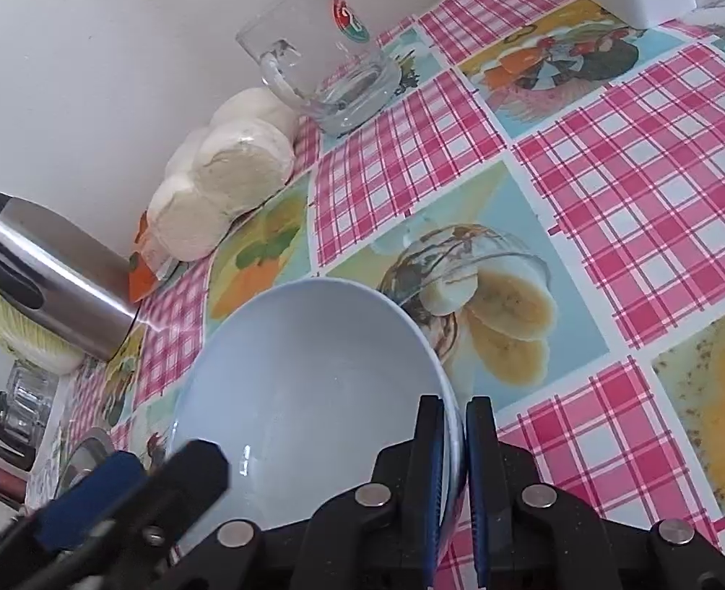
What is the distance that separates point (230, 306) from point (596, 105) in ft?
0.85

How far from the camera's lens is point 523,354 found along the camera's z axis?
146 mm

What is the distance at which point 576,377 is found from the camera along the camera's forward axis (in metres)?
0.13

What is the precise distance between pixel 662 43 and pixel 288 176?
0.28 metres

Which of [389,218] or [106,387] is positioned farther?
[106,387]

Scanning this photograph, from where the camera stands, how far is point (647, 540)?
0.06m

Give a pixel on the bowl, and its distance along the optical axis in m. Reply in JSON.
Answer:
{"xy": [311, 397], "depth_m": 0.156}

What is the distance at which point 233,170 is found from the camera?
32.4cm

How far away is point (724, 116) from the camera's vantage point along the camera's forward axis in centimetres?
12.7

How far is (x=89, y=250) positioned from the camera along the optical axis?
17.72 inches

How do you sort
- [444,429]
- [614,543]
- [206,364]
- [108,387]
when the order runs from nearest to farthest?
[614,543], [444,429], [206,364], [108,387]

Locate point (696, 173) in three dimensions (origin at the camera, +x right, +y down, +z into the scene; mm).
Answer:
(124, -47, 128)

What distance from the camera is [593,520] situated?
0.06 m

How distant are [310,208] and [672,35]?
247 millimetres

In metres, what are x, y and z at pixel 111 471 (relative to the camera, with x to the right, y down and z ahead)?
(-0.106, 0.070, 0.150)

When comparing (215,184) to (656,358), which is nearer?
(656,358)

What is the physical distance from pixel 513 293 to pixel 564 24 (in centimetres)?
20.0

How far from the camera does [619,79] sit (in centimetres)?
17.4
